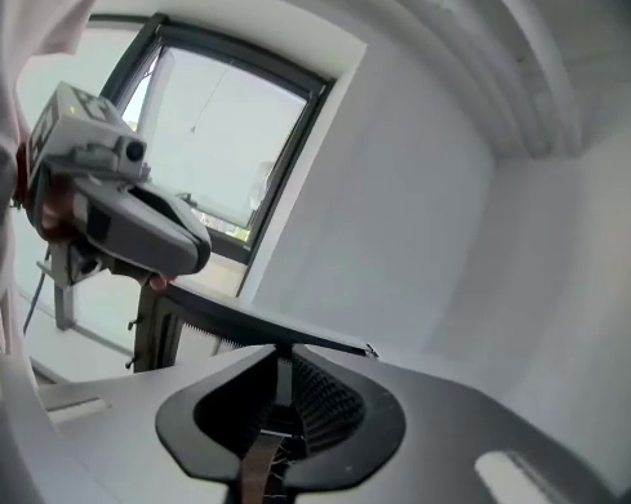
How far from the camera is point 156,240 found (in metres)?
0.088

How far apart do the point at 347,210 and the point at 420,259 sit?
426mm

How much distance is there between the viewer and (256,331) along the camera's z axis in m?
0.239

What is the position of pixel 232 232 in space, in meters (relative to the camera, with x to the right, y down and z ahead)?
(-0.473, -0.113, 1.048)

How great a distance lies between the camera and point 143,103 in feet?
1.941

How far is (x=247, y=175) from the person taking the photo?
37.26 inches

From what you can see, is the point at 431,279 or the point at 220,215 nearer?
the point at 431,279

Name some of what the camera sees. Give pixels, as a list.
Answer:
- window (190, 117)

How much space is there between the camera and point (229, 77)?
26.20 inches

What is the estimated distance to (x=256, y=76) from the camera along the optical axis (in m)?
0.677

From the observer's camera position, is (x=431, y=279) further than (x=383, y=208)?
Yes

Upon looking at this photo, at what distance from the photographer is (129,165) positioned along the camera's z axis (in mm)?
108

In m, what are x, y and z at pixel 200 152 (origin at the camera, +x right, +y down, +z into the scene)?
(-0.575, -0.520, 0.823)

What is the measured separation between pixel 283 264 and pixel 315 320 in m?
0.260

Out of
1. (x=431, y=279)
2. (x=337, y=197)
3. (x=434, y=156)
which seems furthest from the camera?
(x=431, y=279)

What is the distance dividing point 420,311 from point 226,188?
1.192 m

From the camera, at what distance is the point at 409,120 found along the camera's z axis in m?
0.608

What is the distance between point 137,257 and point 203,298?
5.72 inches
